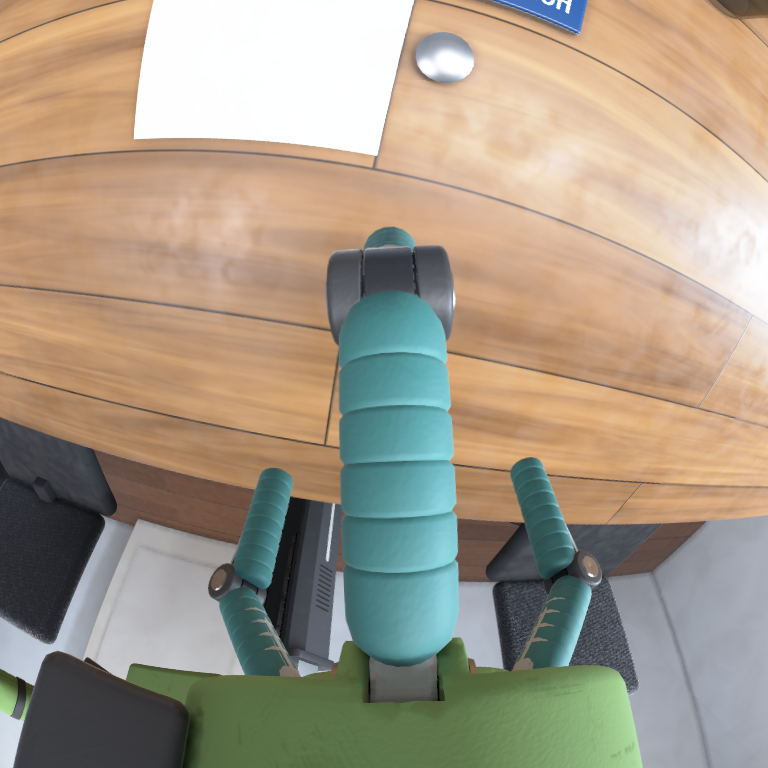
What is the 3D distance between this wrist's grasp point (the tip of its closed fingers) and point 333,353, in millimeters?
221

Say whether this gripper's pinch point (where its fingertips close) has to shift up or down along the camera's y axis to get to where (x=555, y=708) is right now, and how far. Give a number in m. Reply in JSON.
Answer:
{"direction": "down", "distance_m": 0.025}

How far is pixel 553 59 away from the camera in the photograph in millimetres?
193

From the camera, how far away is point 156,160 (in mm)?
237

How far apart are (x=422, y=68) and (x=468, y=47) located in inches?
1.44

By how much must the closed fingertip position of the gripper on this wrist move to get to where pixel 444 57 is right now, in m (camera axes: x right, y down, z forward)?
(0.035, -0.229, 0.060)

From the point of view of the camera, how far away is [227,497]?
5.456 ft

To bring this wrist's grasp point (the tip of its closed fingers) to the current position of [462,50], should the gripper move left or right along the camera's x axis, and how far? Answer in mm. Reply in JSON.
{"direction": "right", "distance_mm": 47}

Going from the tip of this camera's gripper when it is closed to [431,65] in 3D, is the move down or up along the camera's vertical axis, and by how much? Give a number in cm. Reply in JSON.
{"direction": "up", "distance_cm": 22.4}

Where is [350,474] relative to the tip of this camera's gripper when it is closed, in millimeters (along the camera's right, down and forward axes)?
(-9, -2, -91)

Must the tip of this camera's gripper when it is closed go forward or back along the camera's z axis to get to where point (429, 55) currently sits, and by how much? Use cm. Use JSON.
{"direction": "forward", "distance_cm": 5.9}

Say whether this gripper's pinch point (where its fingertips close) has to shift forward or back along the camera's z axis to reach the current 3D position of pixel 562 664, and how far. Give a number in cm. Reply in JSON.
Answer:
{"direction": "back", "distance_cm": 6.1}

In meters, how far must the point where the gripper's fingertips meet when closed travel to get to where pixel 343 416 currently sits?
0.088

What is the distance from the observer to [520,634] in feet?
2.971

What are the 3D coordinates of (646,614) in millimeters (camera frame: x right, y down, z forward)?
(1902, 1670, 2005)

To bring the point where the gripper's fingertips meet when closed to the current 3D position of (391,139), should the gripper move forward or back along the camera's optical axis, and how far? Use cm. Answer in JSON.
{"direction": "forward", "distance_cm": 10.6}

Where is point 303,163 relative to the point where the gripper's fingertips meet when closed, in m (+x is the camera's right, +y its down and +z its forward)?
(-0.064, -0.173, 0.116)

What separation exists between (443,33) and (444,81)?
37mm

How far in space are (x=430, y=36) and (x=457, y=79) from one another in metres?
0.037

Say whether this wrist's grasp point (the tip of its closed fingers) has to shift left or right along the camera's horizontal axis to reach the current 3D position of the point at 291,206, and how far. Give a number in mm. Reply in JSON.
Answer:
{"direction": "left", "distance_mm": 75}
